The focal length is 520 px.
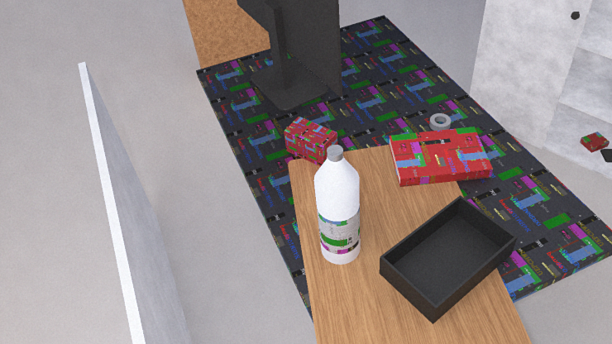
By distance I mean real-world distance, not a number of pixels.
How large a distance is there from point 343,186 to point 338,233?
0.442ft

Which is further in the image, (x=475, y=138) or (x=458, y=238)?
(x=475, y=138)

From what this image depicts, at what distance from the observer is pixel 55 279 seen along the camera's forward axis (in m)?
1.932

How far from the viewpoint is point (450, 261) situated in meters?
1.134

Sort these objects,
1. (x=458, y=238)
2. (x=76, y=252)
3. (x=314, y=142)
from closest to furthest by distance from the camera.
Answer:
(x=458, y=238) → (x=314, y=142) → (x=76, y=252)

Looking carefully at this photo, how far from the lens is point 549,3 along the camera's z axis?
5.821 ft

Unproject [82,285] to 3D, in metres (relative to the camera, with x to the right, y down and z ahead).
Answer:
(-0.796, 0.404, 1.906)

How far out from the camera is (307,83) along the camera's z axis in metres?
1.595

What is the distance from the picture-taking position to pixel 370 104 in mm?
1518

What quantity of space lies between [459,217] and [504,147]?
278 millimetres

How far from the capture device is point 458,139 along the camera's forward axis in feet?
4.425

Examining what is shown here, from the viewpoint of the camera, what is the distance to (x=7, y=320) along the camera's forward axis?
183.6 cm

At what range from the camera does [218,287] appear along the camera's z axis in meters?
1.853

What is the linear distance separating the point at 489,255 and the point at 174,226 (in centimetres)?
128.9

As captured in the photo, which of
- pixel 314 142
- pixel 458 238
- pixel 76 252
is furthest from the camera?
pixel 76 252

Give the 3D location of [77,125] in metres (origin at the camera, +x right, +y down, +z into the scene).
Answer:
(-1.085, -0.223, 2.522)

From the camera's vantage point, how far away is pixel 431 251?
1155 mm

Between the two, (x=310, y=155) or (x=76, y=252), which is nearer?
(x=310, y=155)

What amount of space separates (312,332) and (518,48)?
1295mm

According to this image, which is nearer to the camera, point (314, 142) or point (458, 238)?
point (458, 238)

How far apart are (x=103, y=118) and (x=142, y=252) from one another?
1.434 feet

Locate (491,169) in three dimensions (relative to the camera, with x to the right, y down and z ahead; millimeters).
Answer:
(456, -7, 1270)

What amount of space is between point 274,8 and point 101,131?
1.811 feet
